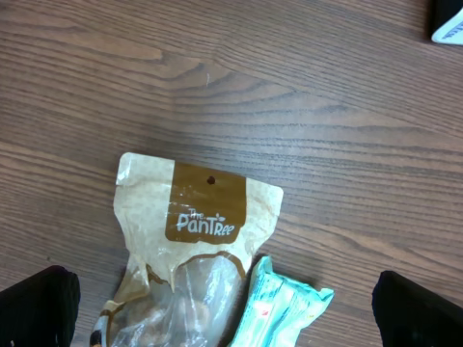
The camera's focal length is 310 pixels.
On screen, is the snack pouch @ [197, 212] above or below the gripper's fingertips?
The snack pouch @ [197, 212] appears above the gripper's fingertips in the photo.
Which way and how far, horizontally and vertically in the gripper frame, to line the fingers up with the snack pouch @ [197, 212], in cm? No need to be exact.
You'd move 2cm left and 7cm down.
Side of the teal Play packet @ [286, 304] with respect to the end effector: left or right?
Should be right.
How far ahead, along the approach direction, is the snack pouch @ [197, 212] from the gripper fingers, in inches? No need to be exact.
Roughly 6in.
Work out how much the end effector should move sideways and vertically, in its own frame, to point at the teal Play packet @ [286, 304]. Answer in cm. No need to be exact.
Move the gripper 6cm right and 15cm down.
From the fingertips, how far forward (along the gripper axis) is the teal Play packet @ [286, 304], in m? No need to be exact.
0.13m in the pointing direction.
